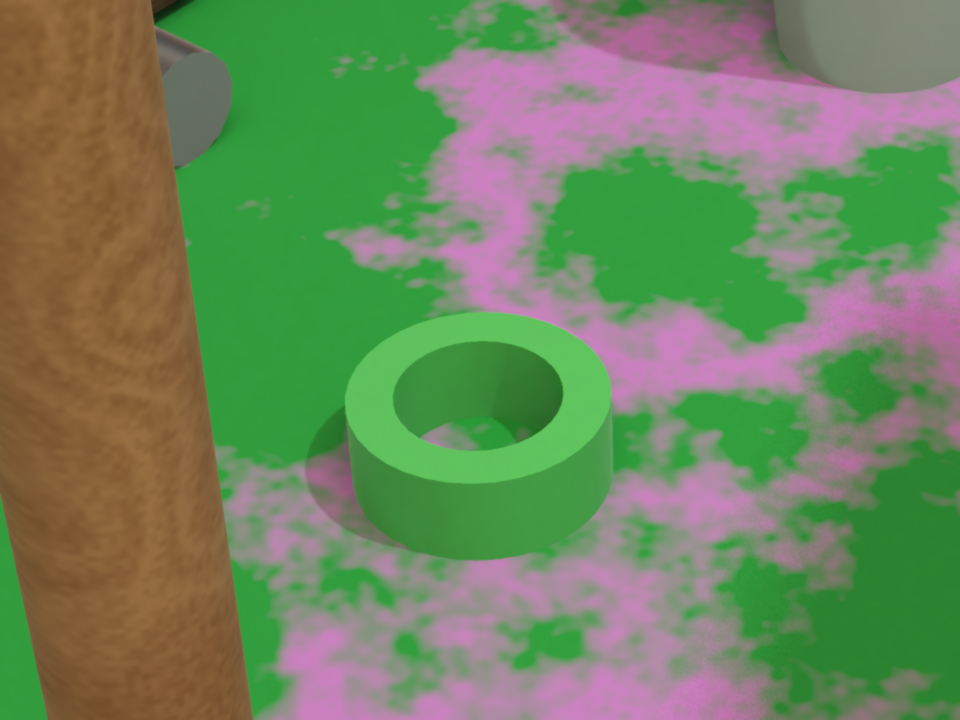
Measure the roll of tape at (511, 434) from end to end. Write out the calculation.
Real size: about 4.9 cm
Edges: (349, 444), (611, 428)
Size in pixels = sqrt((611 - 349)^2 + (444 - 428)^2) = 262 px
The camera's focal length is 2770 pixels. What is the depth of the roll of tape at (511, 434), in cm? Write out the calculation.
Depth = focal length * real size / size in pixels = 2770 * 4.9 / 262 = 51.8 cm
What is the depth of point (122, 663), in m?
0.27
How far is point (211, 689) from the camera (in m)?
0.28
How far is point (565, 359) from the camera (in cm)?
52.3
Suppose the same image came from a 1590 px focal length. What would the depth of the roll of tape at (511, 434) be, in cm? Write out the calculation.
Depth = focal length * real size / size in pixels = 1590 * 4.9 / 262 = 29.7 cm
